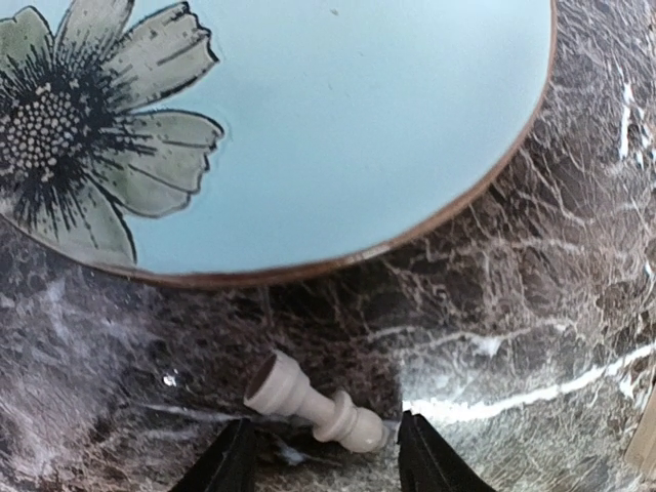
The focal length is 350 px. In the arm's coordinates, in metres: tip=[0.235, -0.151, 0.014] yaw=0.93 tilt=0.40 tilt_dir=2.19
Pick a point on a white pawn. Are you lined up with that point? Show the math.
White pawn: pixel (279, 390)
Where the gripper would land: (327, 434)
Gap right in the picture: about -0.013 m
Gap up in the picture: about 0.017 m
Picture right, in the arm's axes = (cos(yaw), sin(yaw)) = (cos(0.93), sin(0.93)) = (0.598, 0.802)
Picture up, in the arm's axes = (-sin(yaw), cos(yaw)) = (-0.802, 0.598)
Move = gap right * picture right + gap up * picture up = -0.013 * (0.598, 0.802) + 0.017 * (-0.802, 0.598) = (-0.021, 0.000) m
Goal = tip + move = (0.235, -0.151) + (-0.021, 0.000) = (0.214, -0.151) m
Distance to move = sqrt((-0.021)^2 + 0.000^2) = 0.021 m
Lined up (within 0.02 m)? 0.021 >= 0.02, so no
